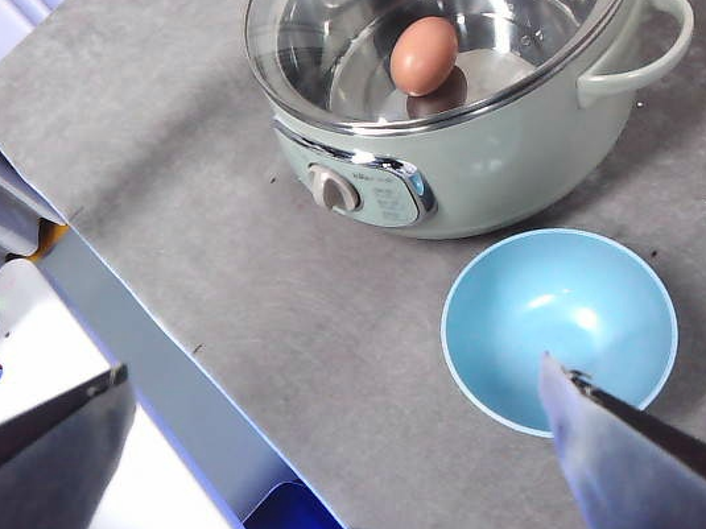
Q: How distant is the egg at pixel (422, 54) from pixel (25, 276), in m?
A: 0.423
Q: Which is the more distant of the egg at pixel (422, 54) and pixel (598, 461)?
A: egg at pixel (422, 54)
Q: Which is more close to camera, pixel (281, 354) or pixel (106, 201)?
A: pixel (281, 354)
